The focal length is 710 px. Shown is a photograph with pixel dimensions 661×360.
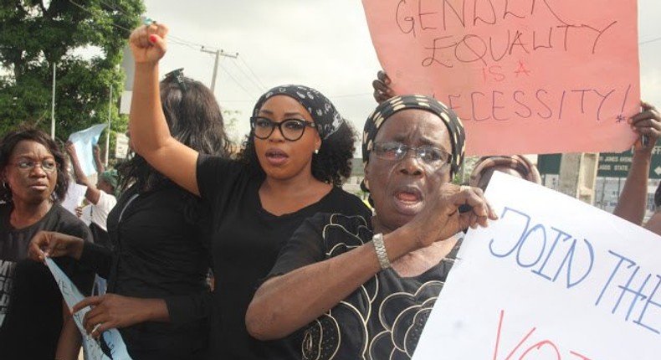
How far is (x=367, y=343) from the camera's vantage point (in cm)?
152

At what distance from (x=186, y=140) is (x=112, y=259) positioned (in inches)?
21.4

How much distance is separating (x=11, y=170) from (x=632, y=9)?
2.64 m

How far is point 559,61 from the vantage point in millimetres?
2438

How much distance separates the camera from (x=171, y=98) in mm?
2719

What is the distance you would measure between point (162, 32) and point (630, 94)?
1.55 metres

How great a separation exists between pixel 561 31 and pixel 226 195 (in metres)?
1.27

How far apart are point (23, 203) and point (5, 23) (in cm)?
2836

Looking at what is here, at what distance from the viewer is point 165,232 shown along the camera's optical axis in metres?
2.52

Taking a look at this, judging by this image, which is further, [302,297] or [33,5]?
[33,5]

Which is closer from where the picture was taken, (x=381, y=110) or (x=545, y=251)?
(x=545, y=251)

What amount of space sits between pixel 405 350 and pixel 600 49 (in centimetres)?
140

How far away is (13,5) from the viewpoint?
28391mm

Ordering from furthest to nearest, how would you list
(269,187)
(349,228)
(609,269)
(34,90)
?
(34,90), (269,187), (349,228), (609,269)

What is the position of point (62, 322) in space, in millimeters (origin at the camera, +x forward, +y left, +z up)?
(3012, 1144, -609)

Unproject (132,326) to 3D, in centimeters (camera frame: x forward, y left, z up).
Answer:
(254, 71, -53)

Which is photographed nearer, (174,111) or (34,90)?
(174,111)

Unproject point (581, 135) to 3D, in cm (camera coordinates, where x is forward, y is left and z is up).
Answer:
(240, -85, 15)

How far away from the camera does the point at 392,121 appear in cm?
169

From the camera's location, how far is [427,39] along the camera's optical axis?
2541 mm

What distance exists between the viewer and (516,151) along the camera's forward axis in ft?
8.12

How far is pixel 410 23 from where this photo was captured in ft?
8.34

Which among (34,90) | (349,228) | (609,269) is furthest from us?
(34,90)
